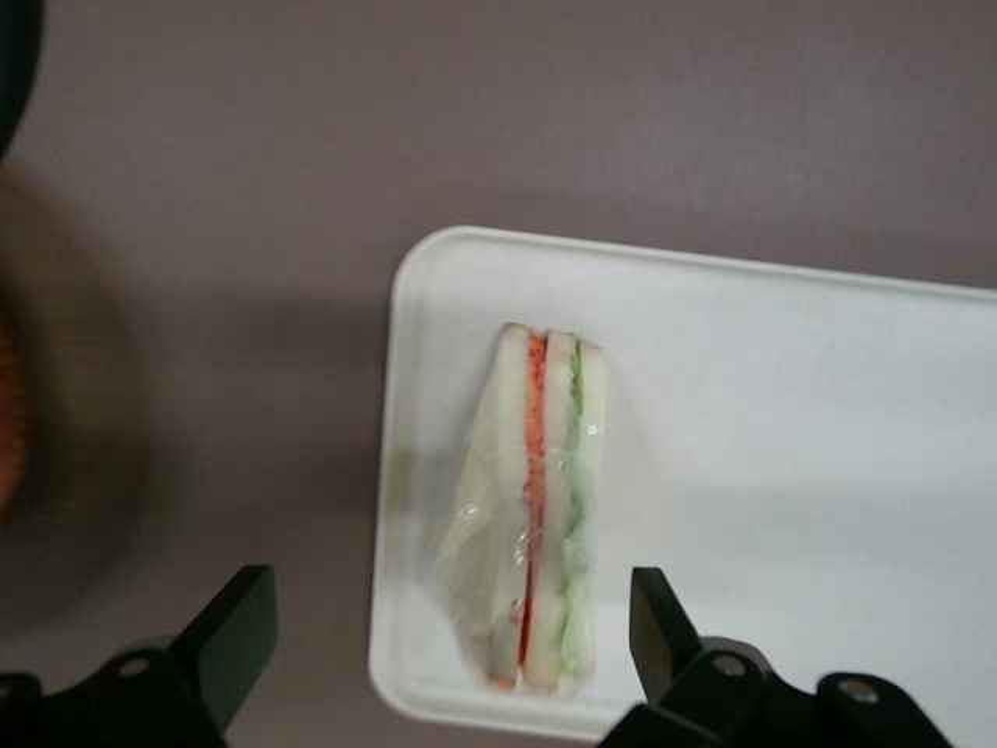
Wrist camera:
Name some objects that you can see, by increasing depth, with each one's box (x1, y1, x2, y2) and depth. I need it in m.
- wrapped sandwich: [436, 324, 604, 690]; 0.236 m
- white plastic tray: [369, 228, 997, 748]; 0.301 m

